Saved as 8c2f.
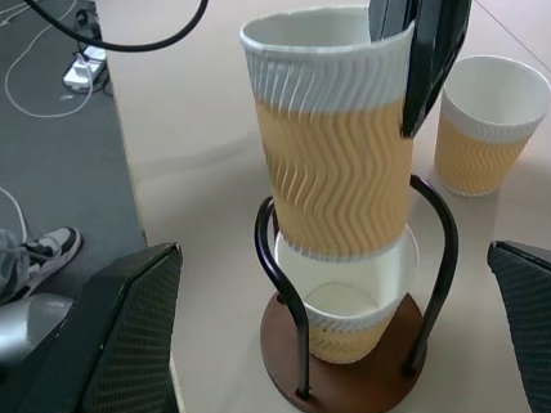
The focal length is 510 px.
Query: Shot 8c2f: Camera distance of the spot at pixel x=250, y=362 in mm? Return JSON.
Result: {"answer_mm": 322}
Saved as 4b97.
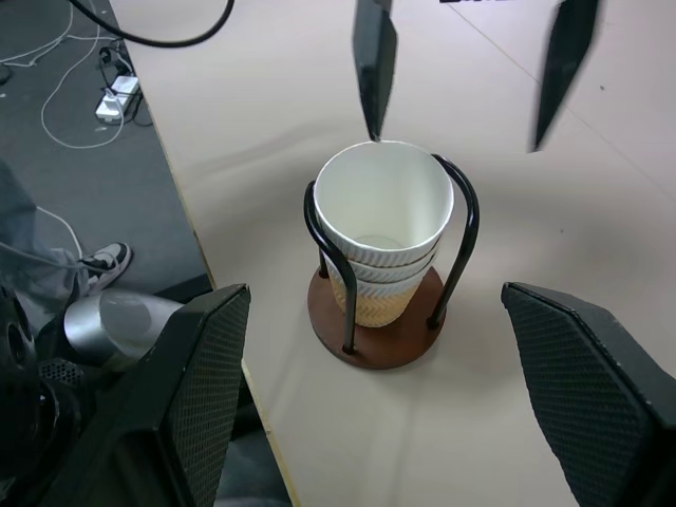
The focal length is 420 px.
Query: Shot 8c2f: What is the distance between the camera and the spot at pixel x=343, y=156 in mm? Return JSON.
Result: {"answer_mm": 181}
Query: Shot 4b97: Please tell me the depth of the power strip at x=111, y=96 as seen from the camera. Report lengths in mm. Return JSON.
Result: {"answer_mm": 1553}
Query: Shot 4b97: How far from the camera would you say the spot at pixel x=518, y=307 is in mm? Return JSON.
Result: {"answer_mm": 99}
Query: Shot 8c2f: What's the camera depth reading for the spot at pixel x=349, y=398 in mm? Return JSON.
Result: {"answer_mm": 297}
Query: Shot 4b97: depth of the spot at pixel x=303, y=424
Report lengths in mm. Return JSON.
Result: {"answer_mm": 282}
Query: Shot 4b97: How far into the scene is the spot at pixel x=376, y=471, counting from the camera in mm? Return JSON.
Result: {"answer_mm": 267}
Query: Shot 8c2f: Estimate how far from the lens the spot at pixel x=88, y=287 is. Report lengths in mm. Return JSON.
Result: {"answer_mm": 77}
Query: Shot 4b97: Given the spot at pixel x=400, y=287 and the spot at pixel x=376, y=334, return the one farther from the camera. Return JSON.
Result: {"answer": "spot at pixel x=376, y=334"}
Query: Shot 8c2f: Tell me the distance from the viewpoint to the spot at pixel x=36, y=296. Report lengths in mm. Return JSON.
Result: {"answer_mm": 488}
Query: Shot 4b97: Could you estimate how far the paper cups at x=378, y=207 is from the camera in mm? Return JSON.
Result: {"answer_mm": 262}
